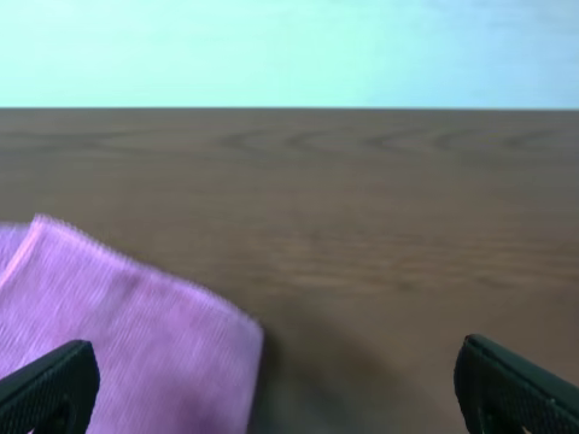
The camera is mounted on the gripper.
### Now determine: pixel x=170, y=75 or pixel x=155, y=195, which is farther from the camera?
Pixel x=170, y=75.

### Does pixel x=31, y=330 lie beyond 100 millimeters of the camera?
Yes.

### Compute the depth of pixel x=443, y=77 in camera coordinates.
616 millimeters.

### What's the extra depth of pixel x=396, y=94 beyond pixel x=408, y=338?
302 millimeters.

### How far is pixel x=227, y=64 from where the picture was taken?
573 millimeters.

